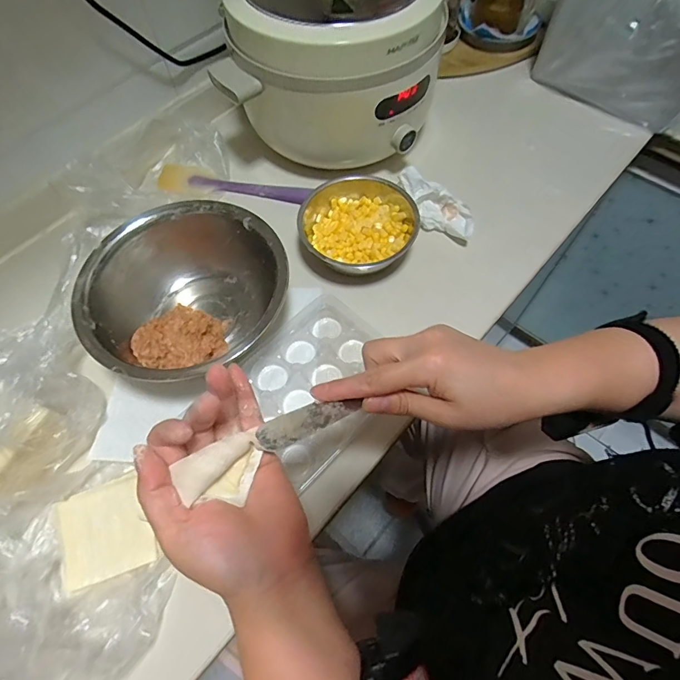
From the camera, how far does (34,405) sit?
38.5cm

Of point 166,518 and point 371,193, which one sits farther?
point 371,193

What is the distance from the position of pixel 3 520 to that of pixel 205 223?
343 mm

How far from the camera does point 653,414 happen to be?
1.050 feet

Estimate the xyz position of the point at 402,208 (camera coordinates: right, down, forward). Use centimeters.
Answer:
(7.8, -16.6, 52.9)

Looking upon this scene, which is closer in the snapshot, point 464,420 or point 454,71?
point 464,420

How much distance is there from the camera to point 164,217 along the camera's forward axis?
0.478 m

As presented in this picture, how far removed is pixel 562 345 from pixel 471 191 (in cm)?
60.0

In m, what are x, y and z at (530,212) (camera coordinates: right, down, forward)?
(0.369, -0.247, 0.815)

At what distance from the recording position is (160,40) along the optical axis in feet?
1.808

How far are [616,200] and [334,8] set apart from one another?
1.897 feet

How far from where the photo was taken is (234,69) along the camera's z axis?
1.613 ft

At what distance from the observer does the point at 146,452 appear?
9.34 inches

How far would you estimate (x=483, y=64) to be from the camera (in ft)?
2.240

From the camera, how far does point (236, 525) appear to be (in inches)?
9.14

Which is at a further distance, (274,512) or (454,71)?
(454,71)

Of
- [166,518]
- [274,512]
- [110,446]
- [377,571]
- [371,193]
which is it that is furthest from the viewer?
[371,193]

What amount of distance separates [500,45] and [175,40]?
494mm

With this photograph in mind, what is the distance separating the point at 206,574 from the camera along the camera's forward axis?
0.717ft

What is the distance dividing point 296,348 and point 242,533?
266mm

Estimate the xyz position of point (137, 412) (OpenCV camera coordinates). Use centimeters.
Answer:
(-21.8, 7.8, 45.2)

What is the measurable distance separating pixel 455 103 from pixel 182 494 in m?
0.717

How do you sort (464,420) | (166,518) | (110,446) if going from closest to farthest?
(166,518), (464,420), (110,446)
